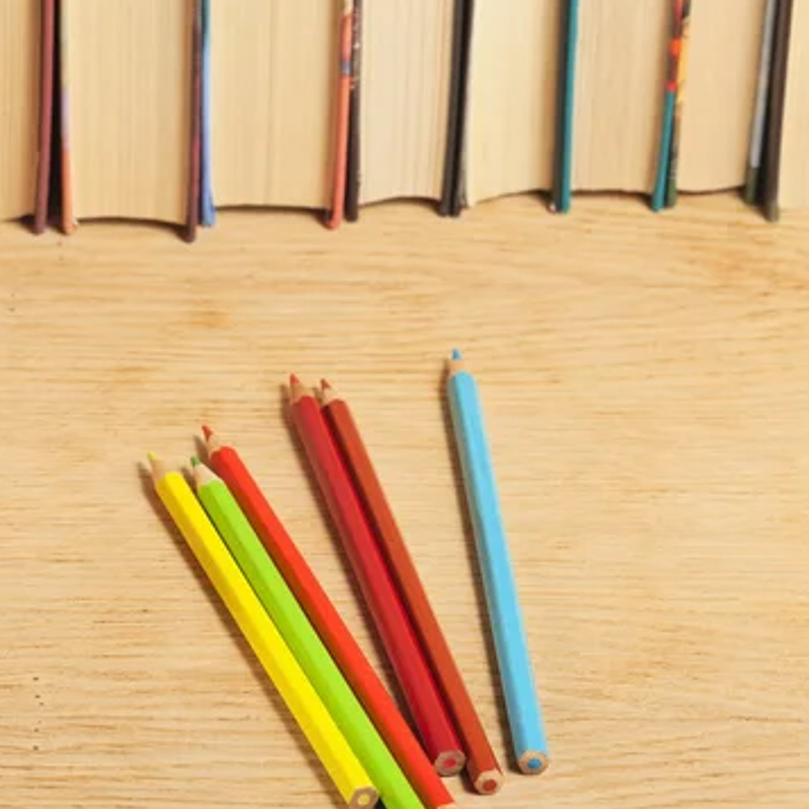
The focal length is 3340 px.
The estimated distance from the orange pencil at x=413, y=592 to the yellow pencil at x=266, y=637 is 0.2 feet.
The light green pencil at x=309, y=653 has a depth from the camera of 4.1 feet.
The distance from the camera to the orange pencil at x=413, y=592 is 4.2 feet.
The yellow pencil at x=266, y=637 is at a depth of 4.1 feet.
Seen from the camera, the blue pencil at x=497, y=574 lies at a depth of 4.2 feet.
